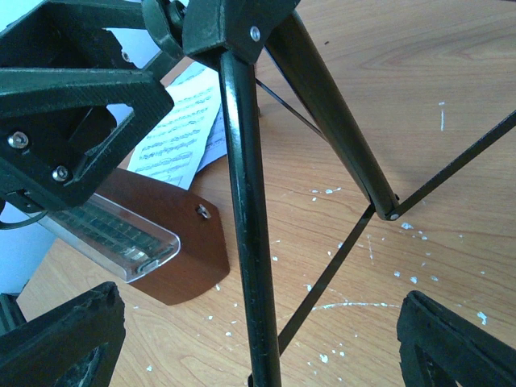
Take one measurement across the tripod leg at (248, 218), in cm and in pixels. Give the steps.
Real size ≈ 1.2 cm
Endpoints: (235, 220), (266, 217)
Size in the image = √((266 − 235)² + (220 − 217)²) = 31 px
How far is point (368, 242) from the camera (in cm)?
26.6
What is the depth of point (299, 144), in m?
0.367
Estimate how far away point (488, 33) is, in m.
0.296
